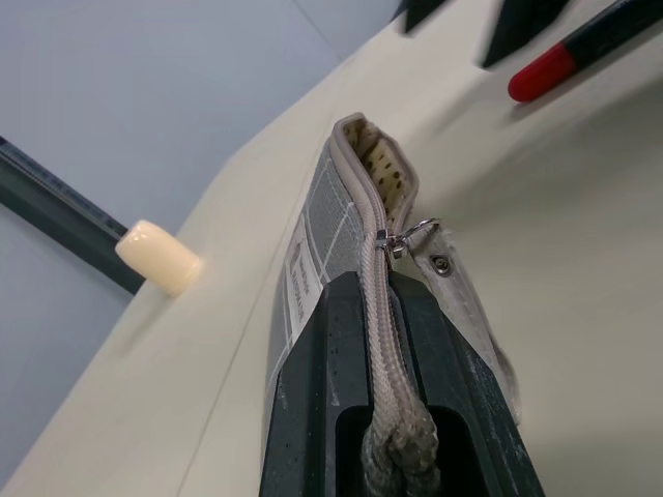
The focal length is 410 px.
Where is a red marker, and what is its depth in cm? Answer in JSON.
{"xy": [627, 18], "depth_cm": 19.4}
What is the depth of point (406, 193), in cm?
13.4
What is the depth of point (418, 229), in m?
0.10
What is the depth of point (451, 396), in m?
0.06
